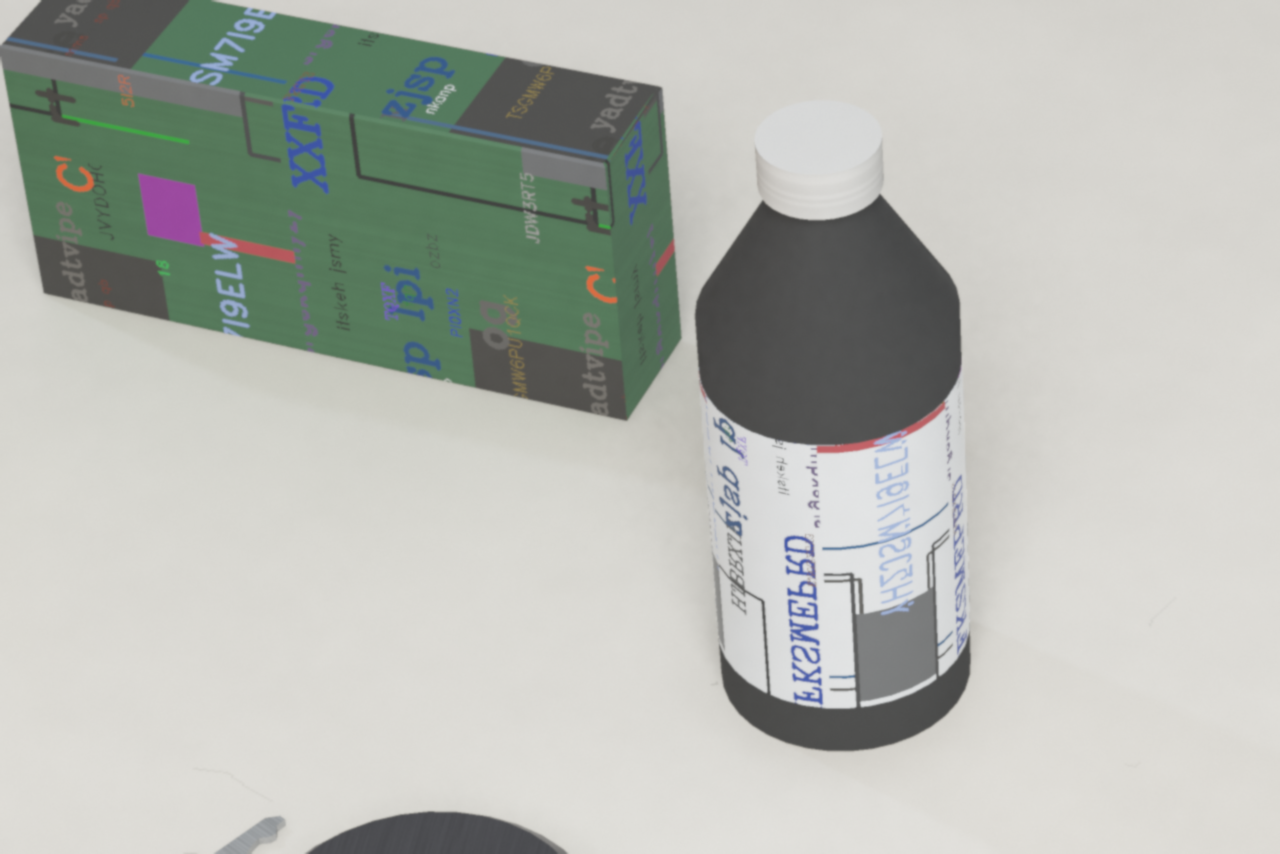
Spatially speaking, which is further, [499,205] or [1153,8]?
[1153,8]

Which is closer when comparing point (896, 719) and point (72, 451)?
point (896, 719)

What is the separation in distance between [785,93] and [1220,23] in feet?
0.441

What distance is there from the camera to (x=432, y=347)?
1315mm

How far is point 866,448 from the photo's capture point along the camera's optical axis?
3.718ft

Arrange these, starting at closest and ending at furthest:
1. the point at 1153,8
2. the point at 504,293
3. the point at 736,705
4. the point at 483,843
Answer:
the point at 483,843 → the point at 736,705 → the point at 504,293 → the point at 1153,8

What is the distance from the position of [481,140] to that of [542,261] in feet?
0.129

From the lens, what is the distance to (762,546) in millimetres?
1159

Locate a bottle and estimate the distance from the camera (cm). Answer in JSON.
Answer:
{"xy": [834, 449], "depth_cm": 113.2}

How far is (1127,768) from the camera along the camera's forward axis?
1.183 m

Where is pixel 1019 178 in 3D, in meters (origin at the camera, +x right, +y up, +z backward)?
(0.110, 0.072, -1.378)

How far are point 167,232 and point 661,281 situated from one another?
5.56 inches

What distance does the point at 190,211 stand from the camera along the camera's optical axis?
1320 millimetres

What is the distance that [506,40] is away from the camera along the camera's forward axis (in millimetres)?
1451

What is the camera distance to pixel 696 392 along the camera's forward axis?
1.311 metres

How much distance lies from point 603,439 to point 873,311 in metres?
0.191

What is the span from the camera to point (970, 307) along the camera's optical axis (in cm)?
133.3

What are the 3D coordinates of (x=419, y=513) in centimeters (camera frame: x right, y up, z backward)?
(-5.9, -2.3, -127.8)
